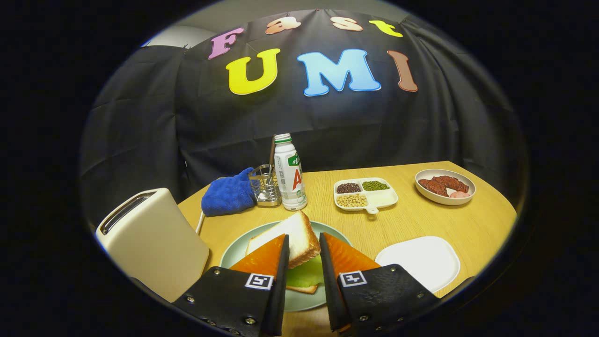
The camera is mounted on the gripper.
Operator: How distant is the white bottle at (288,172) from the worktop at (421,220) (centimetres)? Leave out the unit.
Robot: 32.5
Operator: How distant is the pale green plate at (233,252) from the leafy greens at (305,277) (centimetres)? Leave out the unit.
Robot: 13.4
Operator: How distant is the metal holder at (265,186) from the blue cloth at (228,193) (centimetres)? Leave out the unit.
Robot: 11.0
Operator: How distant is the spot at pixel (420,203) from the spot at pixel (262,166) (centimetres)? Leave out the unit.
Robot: 46.6
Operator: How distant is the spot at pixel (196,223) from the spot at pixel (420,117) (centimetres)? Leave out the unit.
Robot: 102.1
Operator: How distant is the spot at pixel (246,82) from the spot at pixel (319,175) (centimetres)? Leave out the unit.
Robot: 63.6
